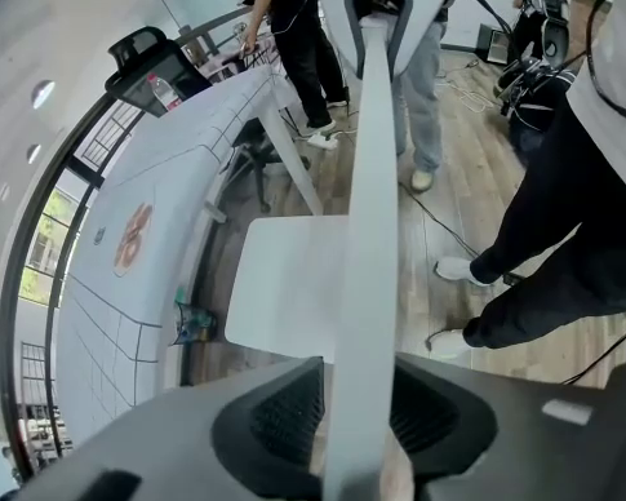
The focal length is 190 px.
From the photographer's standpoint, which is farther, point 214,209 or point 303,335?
point 214,209

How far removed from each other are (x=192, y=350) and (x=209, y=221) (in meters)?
0.858

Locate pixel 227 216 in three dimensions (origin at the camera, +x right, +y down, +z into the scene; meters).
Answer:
(-0.617, -0.248, 1.386)

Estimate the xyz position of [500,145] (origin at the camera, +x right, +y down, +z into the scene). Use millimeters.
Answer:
(1280, -786, 917)

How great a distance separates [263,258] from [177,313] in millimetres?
700

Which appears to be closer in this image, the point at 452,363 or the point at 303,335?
the point at 303,335

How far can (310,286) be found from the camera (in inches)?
20.45

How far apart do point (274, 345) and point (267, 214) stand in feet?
3.002

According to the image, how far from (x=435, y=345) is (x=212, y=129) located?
0.995m

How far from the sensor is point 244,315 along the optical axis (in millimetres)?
553

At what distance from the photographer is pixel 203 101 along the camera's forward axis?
0.470 m

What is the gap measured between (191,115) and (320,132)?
113.1 cm

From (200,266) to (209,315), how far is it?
0.367 m

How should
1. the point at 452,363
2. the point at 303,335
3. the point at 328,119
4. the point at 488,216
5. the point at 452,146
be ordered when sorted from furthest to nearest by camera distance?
the point at 328,119, the point at 452,146, the point at 488,216, the point at 452,363, the point at 303,335

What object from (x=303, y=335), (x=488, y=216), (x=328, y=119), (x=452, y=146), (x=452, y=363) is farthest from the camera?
(x=328, y=119)

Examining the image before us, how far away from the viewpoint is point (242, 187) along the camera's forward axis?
1455 mm

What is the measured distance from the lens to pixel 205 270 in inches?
50.14

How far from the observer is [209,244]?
133.9 cm

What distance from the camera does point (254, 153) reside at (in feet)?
4.134

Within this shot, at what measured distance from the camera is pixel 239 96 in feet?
1.285

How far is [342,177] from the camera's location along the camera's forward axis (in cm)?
118.3

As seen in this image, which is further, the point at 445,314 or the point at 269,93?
the point at 445,314

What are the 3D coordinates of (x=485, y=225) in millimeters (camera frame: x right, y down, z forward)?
(896, -148, 787)
